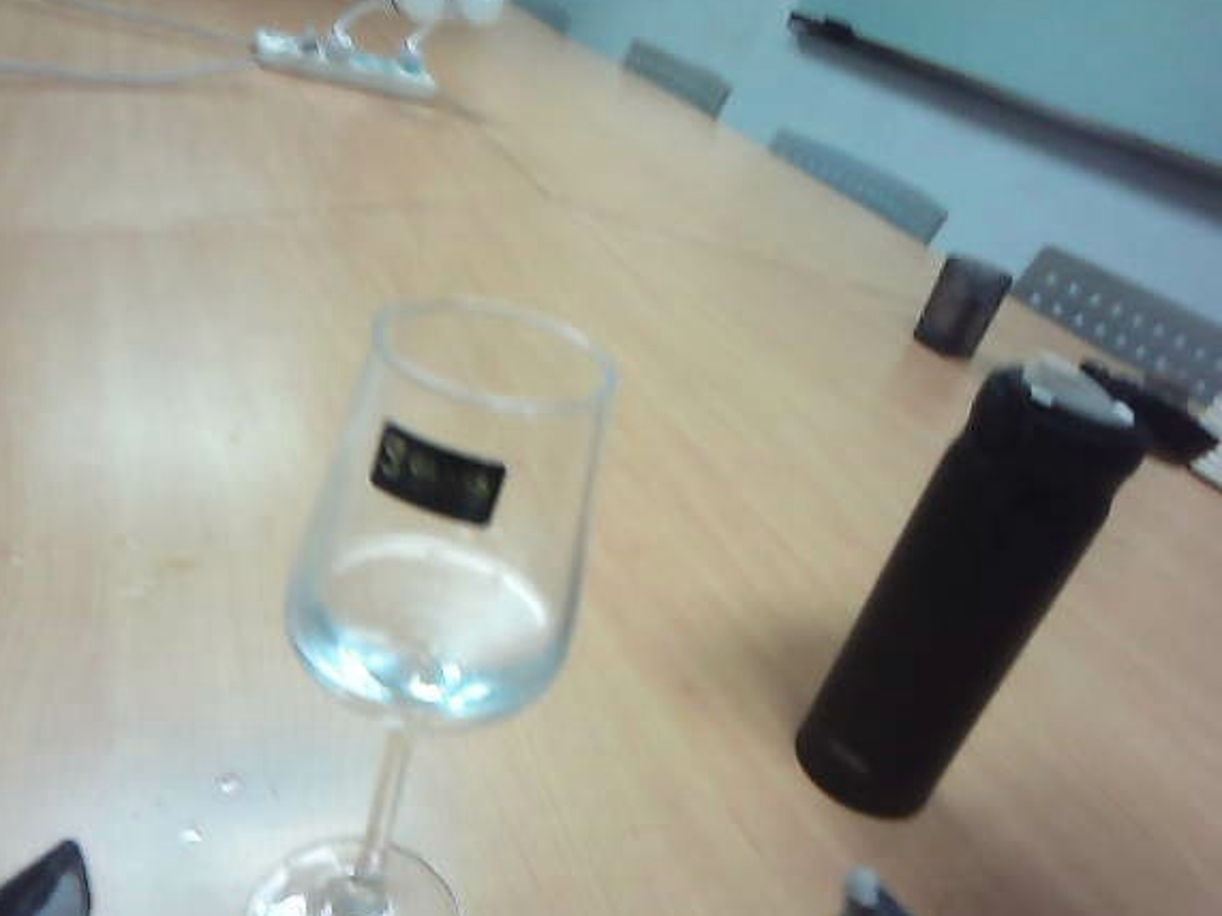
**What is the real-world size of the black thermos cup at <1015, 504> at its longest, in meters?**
~0.21 meters.

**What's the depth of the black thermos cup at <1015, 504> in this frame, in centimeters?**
~36 centimeters.

